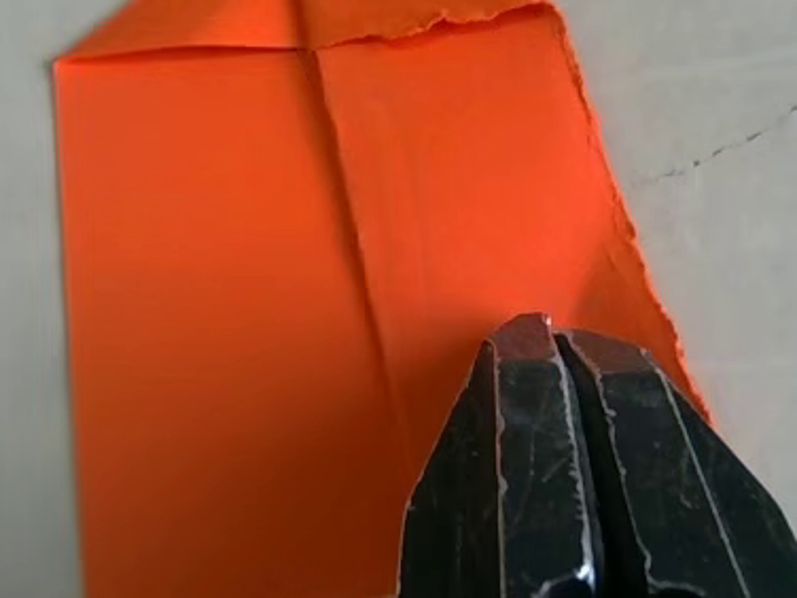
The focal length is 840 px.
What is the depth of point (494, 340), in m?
0.09
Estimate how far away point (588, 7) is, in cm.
12.8
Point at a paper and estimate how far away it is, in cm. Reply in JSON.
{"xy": [333, 157], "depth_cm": 11.2}
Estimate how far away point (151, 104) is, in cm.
11.3
